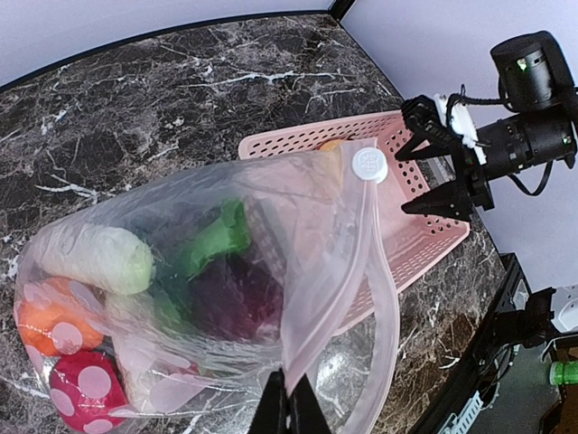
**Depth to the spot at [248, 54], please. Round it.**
0.45 m

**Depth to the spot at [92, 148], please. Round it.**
0.31 m

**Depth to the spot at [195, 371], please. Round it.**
0.25 m

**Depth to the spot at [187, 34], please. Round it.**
0.42 m

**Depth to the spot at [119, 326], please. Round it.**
0.23 m

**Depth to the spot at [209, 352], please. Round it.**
0.26 m

